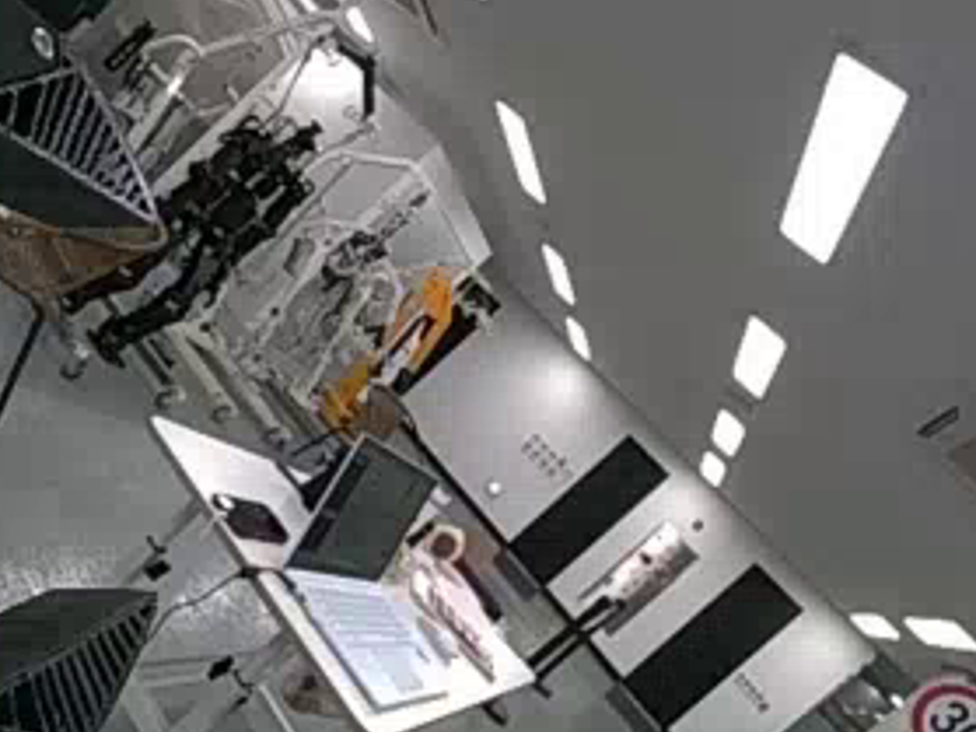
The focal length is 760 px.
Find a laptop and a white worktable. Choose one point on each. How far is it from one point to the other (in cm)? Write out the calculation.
Laptop: at (379, 485), depth ≈ 123.3 cm
White worktable: at (222, 467), depth ≈ 126.0 cm
Gap across the image ≈ 26.4 cm
Depth gap = 126.0 − 123.3 = 2.7 cm
Distance = √(gap across the image² + depth gap²) = √(26.4² + 2.7²) = 26.5 cm
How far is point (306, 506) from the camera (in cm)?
147.4
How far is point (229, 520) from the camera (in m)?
1.089
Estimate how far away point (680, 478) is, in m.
8.473
